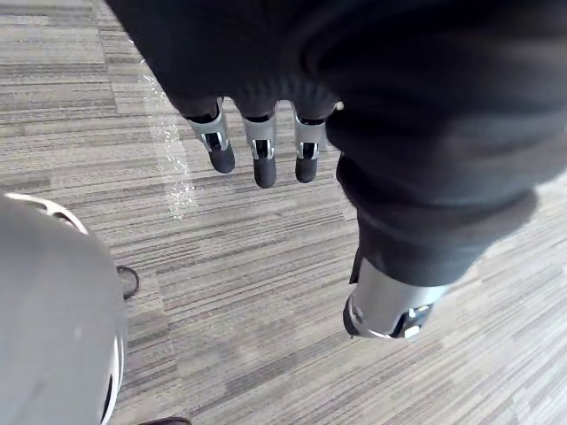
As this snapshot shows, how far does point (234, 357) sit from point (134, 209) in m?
0.352

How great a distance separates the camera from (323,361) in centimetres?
62.4

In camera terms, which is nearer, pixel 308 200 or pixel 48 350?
pixel 48 350

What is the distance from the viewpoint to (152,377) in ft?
1.584

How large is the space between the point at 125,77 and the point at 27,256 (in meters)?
0.520

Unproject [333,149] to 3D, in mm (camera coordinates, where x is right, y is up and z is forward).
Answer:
(111, 185, 686)

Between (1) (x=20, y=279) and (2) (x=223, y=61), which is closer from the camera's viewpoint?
(2) (x=223, y=61)

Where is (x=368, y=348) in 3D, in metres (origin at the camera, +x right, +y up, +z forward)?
(0.195, -0.316, 0.665)

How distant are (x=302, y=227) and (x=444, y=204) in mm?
570

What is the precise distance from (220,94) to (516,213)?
4.04 inches

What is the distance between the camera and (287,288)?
2.008ft

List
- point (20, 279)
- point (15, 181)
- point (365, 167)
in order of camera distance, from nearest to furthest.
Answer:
point (365, 167) < point (20, 279) < point (15, 181)

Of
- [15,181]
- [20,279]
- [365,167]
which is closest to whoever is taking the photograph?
[365,167]

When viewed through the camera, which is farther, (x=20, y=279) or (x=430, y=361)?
(x=430, y=361)

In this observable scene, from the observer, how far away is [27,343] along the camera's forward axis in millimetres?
137

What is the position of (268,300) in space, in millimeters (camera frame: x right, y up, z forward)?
(-48, -176, 592)

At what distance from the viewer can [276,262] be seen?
0.608 m

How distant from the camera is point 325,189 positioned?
0.674 meters

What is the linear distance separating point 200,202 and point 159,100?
22.1cm

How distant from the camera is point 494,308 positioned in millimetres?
812

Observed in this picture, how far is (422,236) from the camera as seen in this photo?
0.085m

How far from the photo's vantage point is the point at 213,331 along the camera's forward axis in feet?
1.756

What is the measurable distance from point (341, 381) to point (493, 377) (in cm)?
51.1
